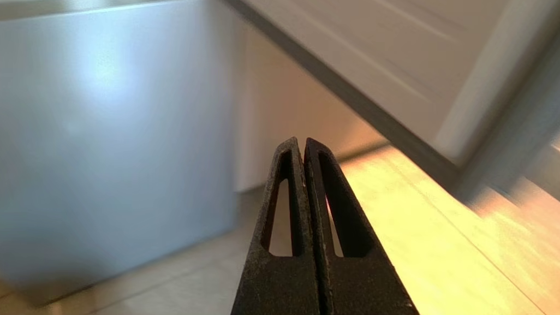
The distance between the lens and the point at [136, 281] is 103 centimeters.
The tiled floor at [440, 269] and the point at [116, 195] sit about 101 centimeters from each other.
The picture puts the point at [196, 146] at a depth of 85 centimeters.
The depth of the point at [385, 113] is 35 centimeters.
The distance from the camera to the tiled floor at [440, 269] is 116 centimeters.
